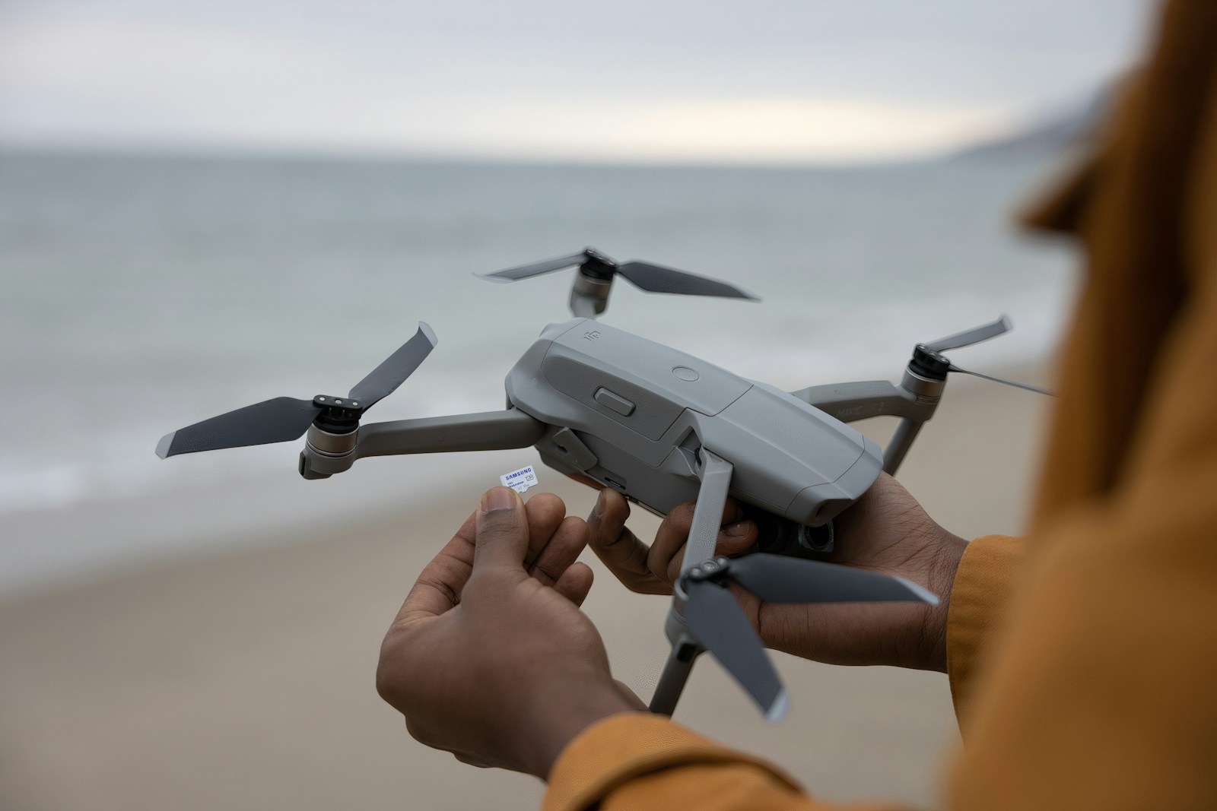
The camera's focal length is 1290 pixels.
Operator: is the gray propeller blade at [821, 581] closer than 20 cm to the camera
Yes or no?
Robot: No
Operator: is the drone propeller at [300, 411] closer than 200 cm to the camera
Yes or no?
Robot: Yes
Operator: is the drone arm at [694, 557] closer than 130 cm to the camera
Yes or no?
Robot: Yes
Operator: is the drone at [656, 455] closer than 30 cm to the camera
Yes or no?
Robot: No
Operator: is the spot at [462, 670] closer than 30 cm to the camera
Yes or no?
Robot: No
